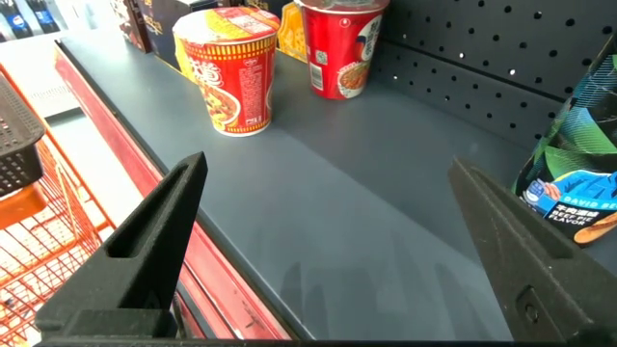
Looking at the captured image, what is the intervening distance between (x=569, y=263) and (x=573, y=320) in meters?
0.015

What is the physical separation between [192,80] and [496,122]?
382mm

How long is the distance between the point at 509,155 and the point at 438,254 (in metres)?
0.160

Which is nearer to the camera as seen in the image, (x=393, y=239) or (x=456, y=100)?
(x=393, y=239)

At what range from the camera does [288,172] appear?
12.09 inches

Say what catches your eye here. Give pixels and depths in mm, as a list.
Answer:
- blue-green snack bag [578,164]: 205 mm

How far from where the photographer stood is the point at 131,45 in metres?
0.519

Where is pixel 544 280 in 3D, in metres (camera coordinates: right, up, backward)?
(0.055, -0.025, -0.073)

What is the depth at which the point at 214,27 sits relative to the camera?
0.290m

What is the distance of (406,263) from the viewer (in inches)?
9.36

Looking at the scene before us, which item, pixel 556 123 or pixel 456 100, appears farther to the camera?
pixel 456 100

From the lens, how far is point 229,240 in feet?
0.825

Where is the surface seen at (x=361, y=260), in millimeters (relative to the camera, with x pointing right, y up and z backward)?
(41, -67, -240)

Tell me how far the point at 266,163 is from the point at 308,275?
0.127 metres

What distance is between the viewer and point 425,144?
33.9 cm

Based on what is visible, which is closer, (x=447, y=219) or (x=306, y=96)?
(x=447, y=219)

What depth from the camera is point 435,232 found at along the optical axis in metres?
0.258

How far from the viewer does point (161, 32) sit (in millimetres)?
418
